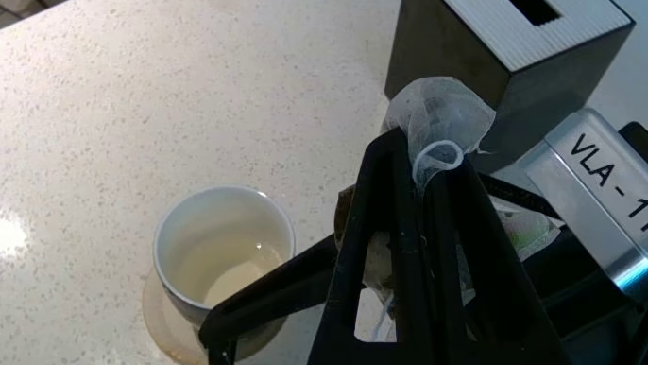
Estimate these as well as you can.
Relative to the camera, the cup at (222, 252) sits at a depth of 44.5 cm.
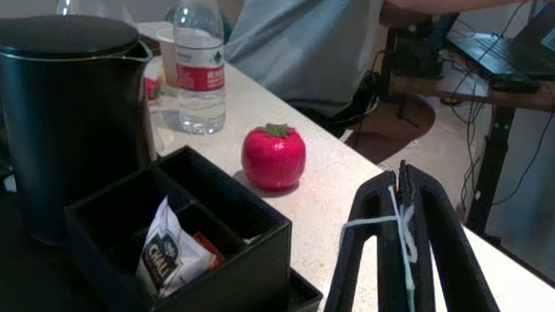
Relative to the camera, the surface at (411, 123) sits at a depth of 143.7 cm.
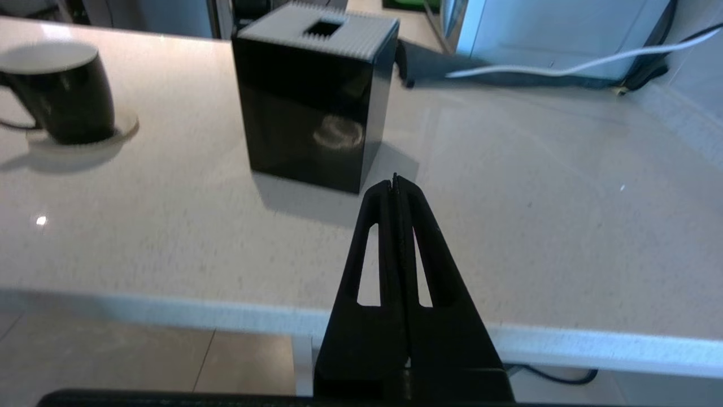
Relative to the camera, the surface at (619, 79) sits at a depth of 69.7 cm.
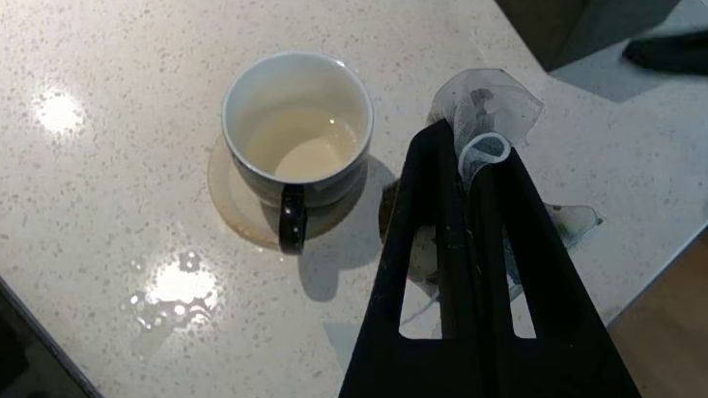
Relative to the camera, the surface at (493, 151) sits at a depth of 11.2 cm.
